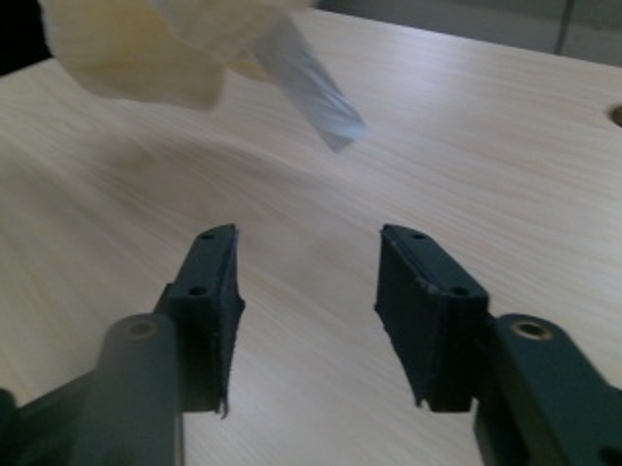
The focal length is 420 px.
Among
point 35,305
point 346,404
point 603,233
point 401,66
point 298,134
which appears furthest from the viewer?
point 401,66

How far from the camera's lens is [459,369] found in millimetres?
74

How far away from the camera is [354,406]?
0.175 m

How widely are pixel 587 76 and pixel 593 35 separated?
1.150 m

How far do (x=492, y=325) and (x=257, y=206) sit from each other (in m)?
0.208

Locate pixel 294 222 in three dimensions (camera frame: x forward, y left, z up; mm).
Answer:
(255, 10, 6)

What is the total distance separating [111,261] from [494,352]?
21.9 centimetres

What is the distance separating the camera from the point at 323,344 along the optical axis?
0.196 metres

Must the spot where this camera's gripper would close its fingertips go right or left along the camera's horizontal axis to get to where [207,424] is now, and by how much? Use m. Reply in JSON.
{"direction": "left", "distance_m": 0.041}

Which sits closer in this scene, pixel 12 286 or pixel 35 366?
pixel 35 366

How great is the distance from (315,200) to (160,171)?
0.117 meters

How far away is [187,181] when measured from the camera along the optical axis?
0.287m

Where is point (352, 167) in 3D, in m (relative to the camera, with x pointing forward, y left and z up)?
(0.294, -0.028, 0.045)

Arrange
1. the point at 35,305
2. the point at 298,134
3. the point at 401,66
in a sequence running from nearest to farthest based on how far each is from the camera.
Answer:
the point at 35,305, the point at 298,134, the point at 401,66

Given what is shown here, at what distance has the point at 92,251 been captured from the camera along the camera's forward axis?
240 millimetres

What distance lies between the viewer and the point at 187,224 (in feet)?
0.833

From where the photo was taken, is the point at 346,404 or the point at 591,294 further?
the point at 591,294

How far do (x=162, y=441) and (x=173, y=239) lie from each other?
0.683 ft

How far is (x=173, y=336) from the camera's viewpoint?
0.066 metres

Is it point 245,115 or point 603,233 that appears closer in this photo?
point 603,233

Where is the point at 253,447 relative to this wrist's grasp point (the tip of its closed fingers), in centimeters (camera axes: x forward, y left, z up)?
(5.1, 2.1, -7.8)

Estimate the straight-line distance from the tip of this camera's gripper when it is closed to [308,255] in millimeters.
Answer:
123

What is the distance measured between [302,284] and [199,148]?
15.4 centimetres

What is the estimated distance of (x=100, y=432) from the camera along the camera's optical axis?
48 mm

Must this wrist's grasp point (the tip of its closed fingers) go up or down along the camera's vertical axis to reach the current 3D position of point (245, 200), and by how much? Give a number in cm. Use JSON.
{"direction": "up", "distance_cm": 2.7}

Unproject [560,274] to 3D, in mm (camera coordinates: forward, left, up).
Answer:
(226, -126, -21)

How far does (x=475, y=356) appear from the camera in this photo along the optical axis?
0.073 metres
